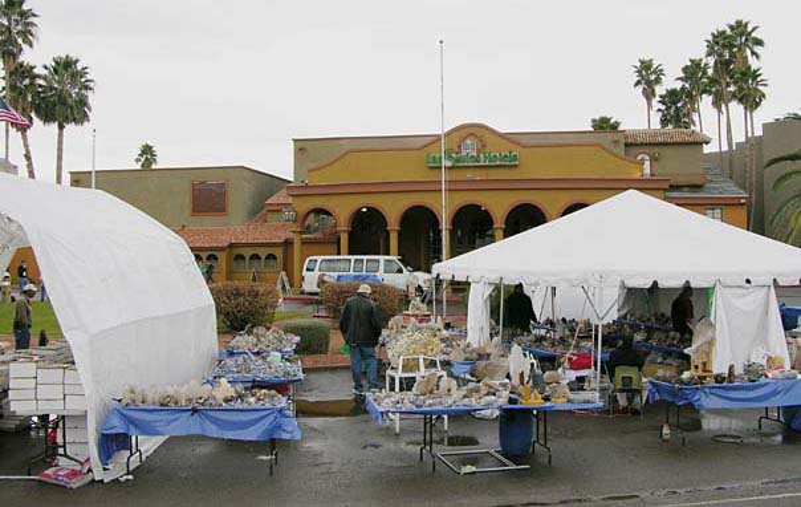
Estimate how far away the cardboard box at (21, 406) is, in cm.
872.7
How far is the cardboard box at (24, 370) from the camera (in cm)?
871.1
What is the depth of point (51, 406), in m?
8.680
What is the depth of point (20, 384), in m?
8.734
